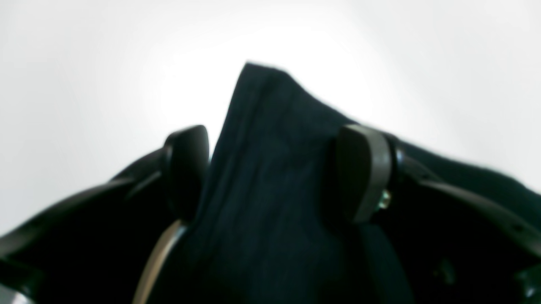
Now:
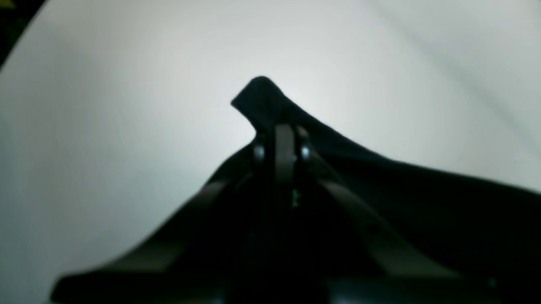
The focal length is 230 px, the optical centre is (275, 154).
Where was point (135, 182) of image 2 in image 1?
out of view
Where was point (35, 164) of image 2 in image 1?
out of view
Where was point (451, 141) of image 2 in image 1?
out of view
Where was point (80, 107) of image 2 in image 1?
out of view
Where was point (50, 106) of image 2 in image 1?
out of view
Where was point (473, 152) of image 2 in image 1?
out of view
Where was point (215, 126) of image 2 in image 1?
out of view
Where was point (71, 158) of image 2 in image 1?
out of view
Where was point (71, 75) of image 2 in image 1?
out of view
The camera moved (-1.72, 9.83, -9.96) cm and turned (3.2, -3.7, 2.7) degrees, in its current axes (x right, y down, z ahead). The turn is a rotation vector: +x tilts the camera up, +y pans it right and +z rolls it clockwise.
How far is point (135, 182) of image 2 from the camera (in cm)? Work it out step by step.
In image 1: out of view, so can't triangulate
Estimated depth: about 17.8 cm
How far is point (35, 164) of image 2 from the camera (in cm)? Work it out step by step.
In image 1: out of view, so can't triangulate
Estimated depth: about 17.8 cm
